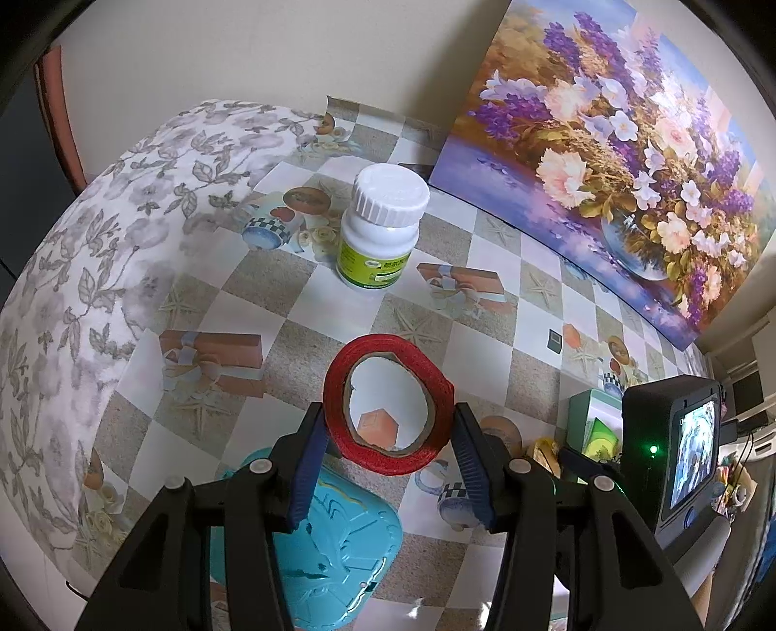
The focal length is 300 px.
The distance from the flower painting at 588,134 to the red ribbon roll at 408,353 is 0.35 meters.
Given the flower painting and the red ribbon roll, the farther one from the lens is the flower painting.
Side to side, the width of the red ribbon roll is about 0.05 meters.
